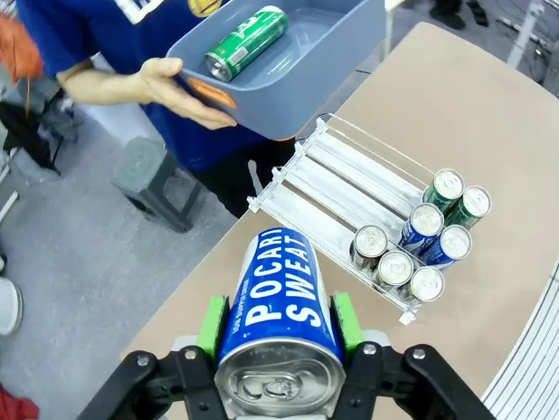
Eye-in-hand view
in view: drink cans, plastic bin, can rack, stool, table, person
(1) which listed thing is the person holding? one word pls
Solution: bin
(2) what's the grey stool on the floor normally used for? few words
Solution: sitting on
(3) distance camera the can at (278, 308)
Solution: ~13.1 centimeters
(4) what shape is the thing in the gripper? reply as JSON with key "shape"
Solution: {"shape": "cylinder"}
